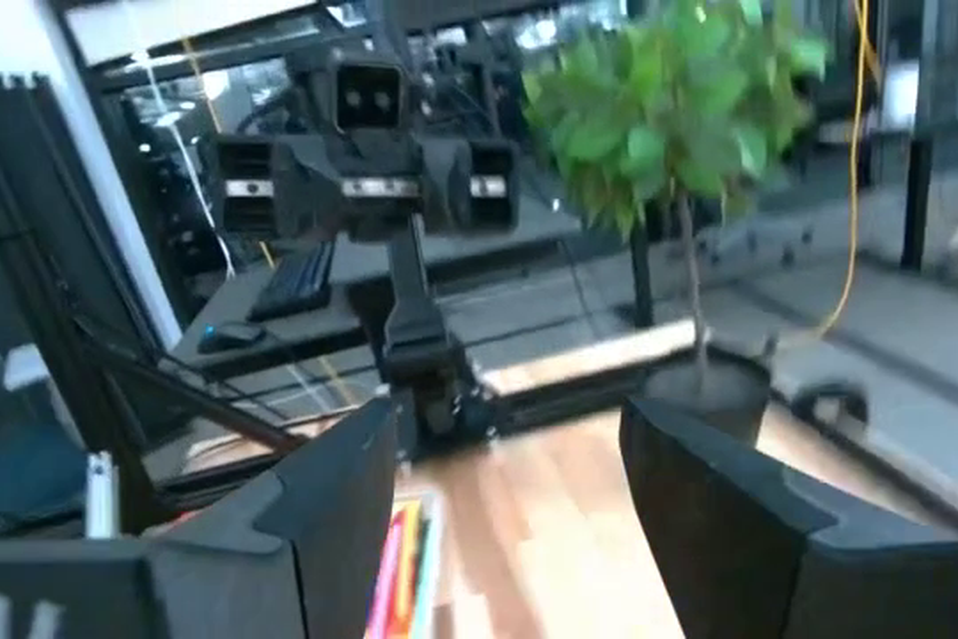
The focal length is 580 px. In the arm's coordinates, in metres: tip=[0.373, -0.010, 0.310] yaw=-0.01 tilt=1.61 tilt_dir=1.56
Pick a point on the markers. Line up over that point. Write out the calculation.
Markers: pixel (408, 551)
Spot straight below the gripper: below the image
Gap right in the image ≈ -0.121 m
Gap up in the image ≈ 0.316 m
Image right, in the arm's axes = (cos(yaw), sin(yaw)) = (cos(-0.01), sin(-0.01)) = (1.000, -0.010)
Image up, in the arm's axes = (-sin(yaw), cos(yaw)) = (0.010, 1.000)
Move = gap right * image right + gap up * image up = -0.121 * (1.000, -0.010) + 0.316 * (0.010, 1.000) = (-0.118, 0.317) m
Target = tip + move = (0.373, -0.010) + (-0.118, 0.317) = (0.255, 0.307) m
Length of the move = sqrt((-0.118)^2 + 0.317^2) = 0.338 m
Already lined up (within 0.02 m)? 0.338 >= 0.02, so no
